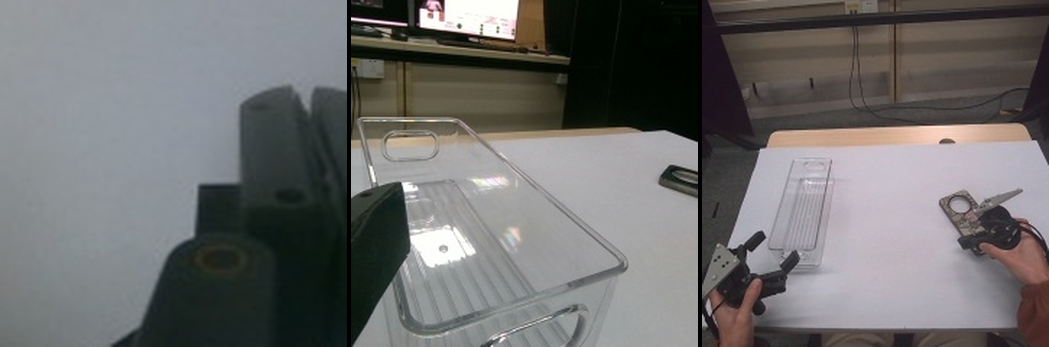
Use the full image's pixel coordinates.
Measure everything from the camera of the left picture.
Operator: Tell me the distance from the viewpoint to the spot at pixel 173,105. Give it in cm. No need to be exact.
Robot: 14 cm.
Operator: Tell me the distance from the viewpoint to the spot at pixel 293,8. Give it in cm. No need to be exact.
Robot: 14 cm.
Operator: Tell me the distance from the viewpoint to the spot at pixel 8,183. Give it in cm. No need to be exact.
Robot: 15 cm.
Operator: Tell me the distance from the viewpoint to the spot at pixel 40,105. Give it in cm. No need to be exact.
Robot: 15 cm.
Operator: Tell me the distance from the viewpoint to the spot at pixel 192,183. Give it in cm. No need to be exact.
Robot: 13 cm.
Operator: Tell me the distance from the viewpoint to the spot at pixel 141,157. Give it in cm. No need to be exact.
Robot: 14 cm.
